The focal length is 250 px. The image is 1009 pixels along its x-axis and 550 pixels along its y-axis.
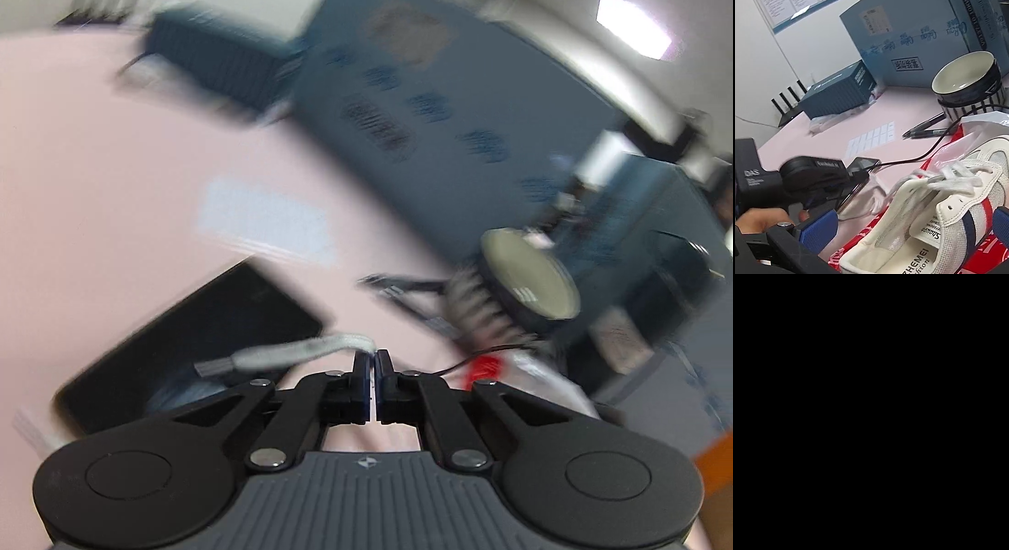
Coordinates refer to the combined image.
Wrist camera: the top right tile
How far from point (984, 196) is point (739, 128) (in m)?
2.03

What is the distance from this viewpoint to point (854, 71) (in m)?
0.71

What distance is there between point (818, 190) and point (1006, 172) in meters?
0.21

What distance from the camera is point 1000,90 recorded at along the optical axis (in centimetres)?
35.2

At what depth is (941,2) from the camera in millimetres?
404

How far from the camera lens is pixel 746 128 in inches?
73.89

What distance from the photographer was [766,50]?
188.7 cm

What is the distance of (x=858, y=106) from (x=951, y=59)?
0.33 meters

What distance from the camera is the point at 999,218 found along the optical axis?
114mm

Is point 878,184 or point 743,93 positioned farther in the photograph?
point 743,93

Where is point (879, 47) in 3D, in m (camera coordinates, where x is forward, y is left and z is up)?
(0.705, -0.016, 0.258)

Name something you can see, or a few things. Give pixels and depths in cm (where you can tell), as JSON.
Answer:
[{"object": "black cable", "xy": [921, 156]}, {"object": "striped bowl", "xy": [971, 108], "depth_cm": 35.5}, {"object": "white sneaker", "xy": [955, 194], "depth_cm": 20.4}, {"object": "pen", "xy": [923, 134], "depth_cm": 44.0}]

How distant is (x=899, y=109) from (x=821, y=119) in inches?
10.59

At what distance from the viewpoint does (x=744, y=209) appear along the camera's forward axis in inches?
9.26

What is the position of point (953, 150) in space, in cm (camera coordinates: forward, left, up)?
(32.7, -10.7, -1.8)

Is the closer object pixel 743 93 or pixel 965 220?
pixel 965 220

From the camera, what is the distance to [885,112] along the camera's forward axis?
2.077 feet

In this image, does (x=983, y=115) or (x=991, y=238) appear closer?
(x=991, y=238)
